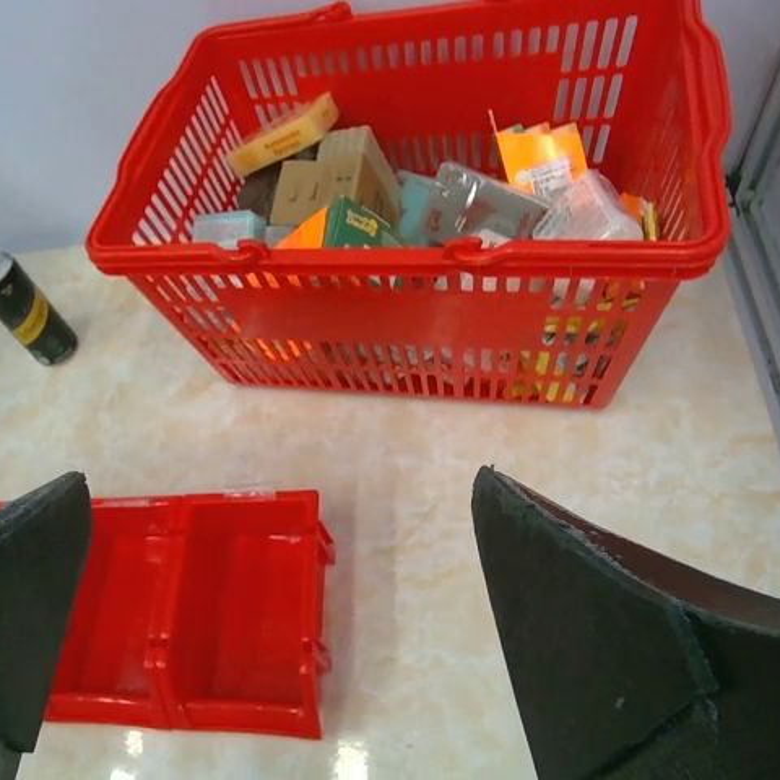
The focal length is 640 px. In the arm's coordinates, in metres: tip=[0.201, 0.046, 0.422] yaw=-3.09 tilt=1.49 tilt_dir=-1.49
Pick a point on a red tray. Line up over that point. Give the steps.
Red tray: at (195, 626)
Spot straight below the gripper: (426, 727)
Gap right in the image ≈ -0.172 m
Gap up in the image ≈ 0.072 m
Image right, in the arm's axes = (cos(yaw), sin(yaw)) = (cos(-3.09), sin(-3.09)) = (-0.999, -0.052)
Image up, in the arm's axes = (-sin(yaw), cos(yaw)) = (0.052, -0.999)
Move = gap right × image right + gap up × image up = -0.172 × (-0.999, -0.052) + 0.072 × (0.052, -0.999) = (0.176, -0.063) m
Target = tip + move = (0.201, 0.046) + (0.176, -0.063) = (0.377, -0.017) m
Length of the move = √(0.176² + (-0.063)²) = 0.187 m
Lined up to begin with (within 0.02 m)? 0.187 ≥ 0.02, so no
